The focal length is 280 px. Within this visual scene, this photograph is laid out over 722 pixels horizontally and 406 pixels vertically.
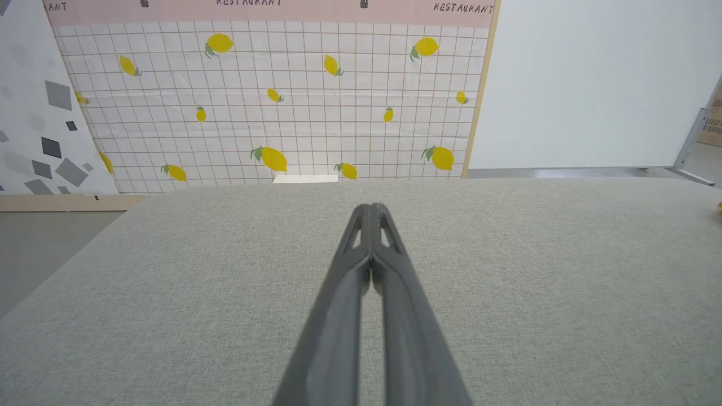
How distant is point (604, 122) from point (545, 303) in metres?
1.316

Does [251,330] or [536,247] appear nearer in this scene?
[251,330]

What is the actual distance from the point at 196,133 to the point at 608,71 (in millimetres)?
1538

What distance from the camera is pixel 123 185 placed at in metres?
0.971

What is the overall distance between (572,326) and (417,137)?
2.565 feet

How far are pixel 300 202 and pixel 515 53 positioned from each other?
40.22 inches

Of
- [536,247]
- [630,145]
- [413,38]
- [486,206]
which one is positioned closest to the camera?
[536,247]

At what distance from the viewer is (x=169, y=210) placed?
390mm

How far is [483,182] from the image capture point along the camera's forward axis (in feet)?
1.513

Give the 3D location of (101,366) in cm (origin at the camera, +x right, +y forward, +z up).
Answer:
(-19.5, 19.5, -13.1)

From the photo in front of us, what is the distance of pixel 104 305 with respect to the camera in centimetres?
24.2

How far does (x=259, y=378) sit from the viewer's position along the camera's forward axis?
0.618 ft

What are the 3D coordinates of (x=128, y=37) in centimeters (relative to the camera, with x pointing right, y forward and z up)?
(-64.3, 73.4, 43.6)

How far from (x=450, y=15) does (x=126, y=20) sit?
89.2 cm

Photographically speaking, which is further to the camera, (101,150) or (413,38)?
(101,150)

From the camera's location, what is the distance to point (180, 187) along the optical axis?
0.978 meters

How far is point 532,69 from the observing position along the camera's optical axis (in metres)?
1.014

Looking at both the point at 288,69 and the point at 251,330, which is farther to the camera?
the point at 288,69

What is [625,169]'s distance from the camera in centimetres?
127.9

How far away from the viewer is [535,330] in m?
0.214

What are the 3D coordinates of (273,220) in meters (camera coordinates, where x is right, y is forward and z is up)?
(-0.111, 0.352, -0.034)

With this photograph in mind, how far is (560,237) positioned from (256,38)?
2.773 feet

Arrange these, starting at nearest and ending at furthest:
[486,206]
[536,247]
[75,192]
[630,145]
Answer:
[536,247]
[486,206]
[75,192]
[630,145]
